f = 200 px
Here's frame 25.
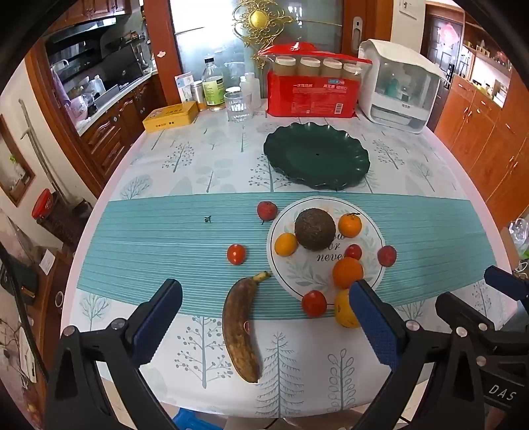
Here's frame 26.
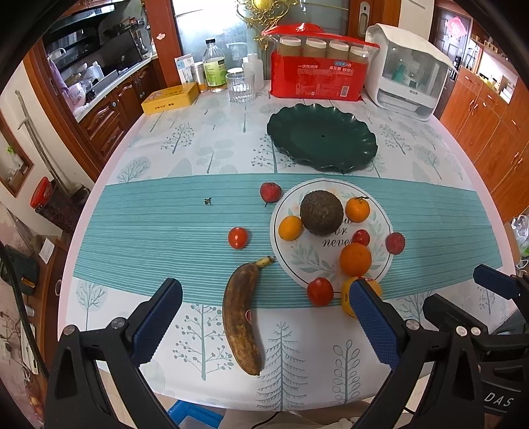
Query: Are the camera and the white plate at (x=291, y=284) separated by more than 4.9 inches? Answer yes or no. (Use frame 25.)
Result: yes
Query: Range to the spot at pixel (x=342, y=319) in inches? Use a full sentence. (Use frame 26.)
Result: From the lens, the spot at pixel (x=342, y=319) is about 9.1 inches away.
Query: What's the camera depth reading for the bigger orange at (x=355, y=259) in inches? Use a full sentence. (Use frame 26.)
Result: Judging by eye, the bigger orange at (x=355, y=259) is 9.4 inches from the camera.
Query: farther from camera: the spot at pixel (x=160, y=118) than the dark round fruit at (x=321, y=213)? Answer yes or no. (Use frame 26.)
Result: yes
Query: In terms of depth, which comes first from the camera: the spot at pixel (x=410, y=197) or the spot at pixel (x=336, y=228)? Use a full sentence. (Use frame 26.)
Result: Comparing the spot at pixel (x=410, y=197) and the spot at pixel (x=336, y=228), the smaller distance from the camera belongs to the spot at pixel (x=336, y=228).
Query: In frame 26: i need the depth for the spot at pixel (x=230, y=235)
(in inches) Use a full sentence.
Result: The camera's distance to the spot at pixel (x=230, y=235) comes out to 11.0 inches.
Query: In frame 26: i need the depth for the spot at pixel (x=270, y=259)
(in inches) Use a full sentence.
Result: Judging by eye, the spot at pixel (x=270, y=259) is 10.6 inches from the camera.
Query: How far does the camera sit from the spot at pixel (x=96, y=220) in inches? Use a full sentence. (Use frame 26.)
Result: From where the picture was taken, the spot at pixel (x=96, y=220) is about 13.0 inches away.
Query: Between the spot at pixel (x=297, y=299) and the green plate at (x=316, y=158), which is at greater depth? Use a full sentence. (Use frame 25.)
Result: In terms of distance to the camera, between the spot at pixel (x=297, y=299) and the green plate at (x=316, y=158) the larger belongs to the green plate at (x=316, y=158).
